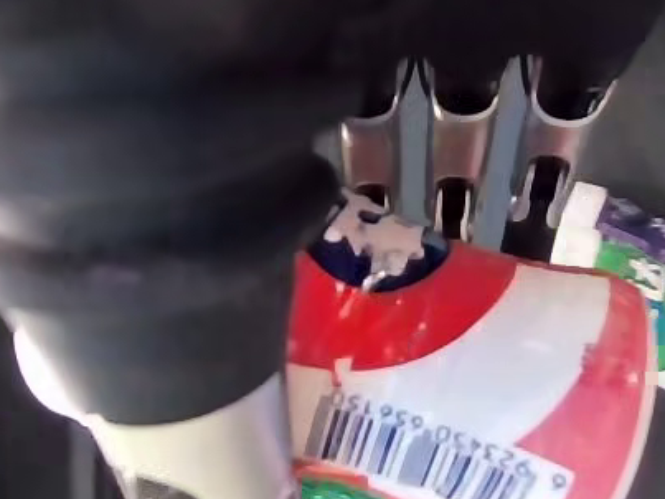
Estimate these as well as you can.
How far away from the viewer does pixel (637, 412) sit, in metres?
=> It's about 0.080 m away.
How far away from the viewer does pixel (291, 116) sit, in metres?
=> It's about 0.054 m away.
How far away from the viewer does pixel (386, 280) sit, in metres?
=> It's about 0.092 m away.
How far away from the viewer does pixel (139, 365) sit, in metres?
=> It's about 0.061 m away.
How far away from the viewer does pixel (225, 359) sit, in metres?
=> It's about 0.063 m away.
How far away from the viewer does pixel (532, 387) sit, in metres?
=> It's about 0.083 m away.
what is distance of pixel (197, 475) to the camera
Use metres.
=> 0.071 m.
